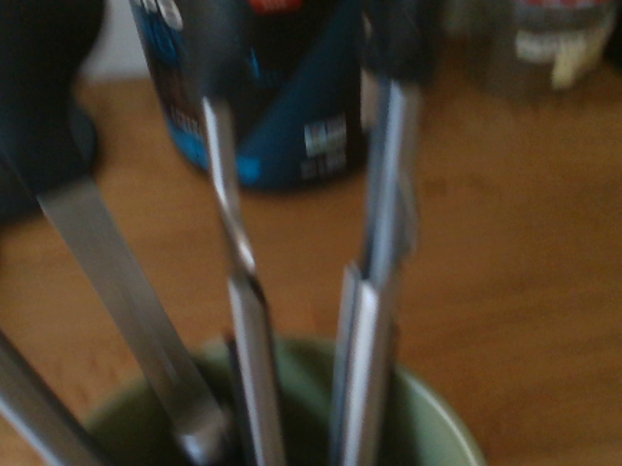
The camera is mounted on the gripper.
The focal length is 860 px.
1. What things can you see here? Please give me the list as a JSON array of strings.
["green round container", "metal utensils with dark handles", "dark tub with blue markings", "clear jar", "wooden surface"]
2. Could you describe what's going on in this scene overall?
Several metal utensils, some with dark handles, stand in a round green container on a wooden surface. Behind them are a dark tub with blue areas and a clear jar near the top right corner. The picture is rather blurry.
3. What's the depth to the surface at (x=425, y=183)?
Approx. 0.472 m.
4. At what distance from the camera does the surface at (x=293, y=73) appear?
Approx. 0.374 m.
5. Is the point at (x=122, y=37) more than 1 m from where the picture was taken?
Nope.
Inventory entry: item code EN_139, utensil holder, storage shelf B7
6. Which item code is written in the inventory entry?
EN_139
7. Let me know whether the surface at (x=56, y=293) is farther from the camera than 0.2 m.
Yep.
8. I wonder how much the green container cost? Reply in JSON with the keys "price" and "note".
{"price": null, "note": "The photo doesn't show what the green container cost, so I can't tell."}
